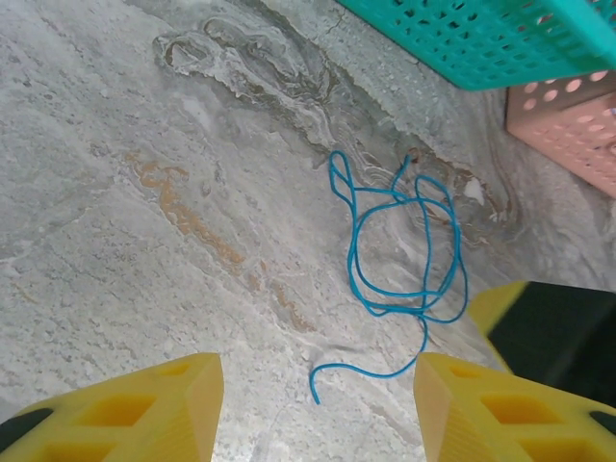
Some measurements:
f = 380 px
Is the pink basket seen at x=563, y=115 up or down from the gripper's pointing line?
up
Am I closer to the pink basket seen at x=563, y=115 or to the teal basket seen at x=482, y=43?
teal basket
